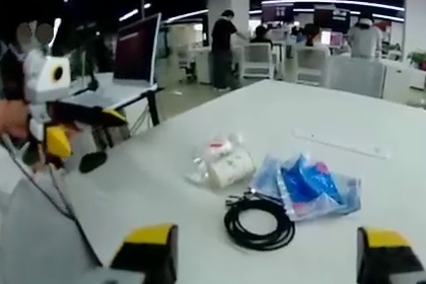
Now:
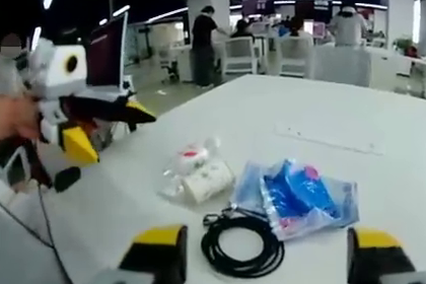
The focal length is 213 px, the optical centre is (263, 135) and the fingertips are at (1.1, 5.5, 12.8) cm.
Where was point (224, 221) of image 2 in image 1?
[244, 203]
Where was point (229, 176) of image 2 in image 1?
[251, 166]
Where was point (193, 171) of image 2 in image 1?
[219, 160]
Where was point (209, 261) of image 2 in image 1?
[229, 234]
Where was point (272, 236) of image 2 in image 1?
[285, 217]
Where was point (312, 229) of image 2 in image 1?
[320, 213]
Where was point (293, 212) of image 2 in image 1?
[304, 198]
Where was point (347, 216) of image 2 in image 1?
[351, 205]
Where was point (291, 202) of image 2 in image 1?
[303, 189]
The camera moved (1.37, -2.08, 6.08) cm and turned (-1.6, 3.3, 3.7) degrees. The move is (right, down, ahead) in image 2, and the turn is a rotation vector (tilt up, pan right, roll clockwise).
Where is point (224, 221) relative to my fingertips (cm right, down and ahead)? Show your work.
Match in image 1: (244, 203)
Lens distortion: too large to triangulate
Depth by eye ≈ 30.8 cm
Right of the camera ≈ -6.1 cm
Down from the camera ≈ 13.4 cm
From the fingertips = (right, down, depth) - fingertips = (-6.1, 13.4, 30.8) - (1.1, 5.5, 12.8) = (-7.2, 7.9, 18.0) cm
Between the fingers? no
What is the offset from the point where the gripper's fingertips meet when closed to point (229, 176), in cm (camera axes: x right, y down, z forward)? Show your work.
Match in image 1: (251, 166)
Lens distortion: too large to triangulate
Depth by eye ≈ 36.5 cm
Right of the camera ≈ -5.9 cm
Down from the camera ≈ 7.3 cm
From the fingertips = (right, down, depth) - fingertips = (-5.9, 7.3, 36.5) - (1.1, 5.5, 12.8) = (-7.0, 1.8, 23.7) cm
Between the fingers? no
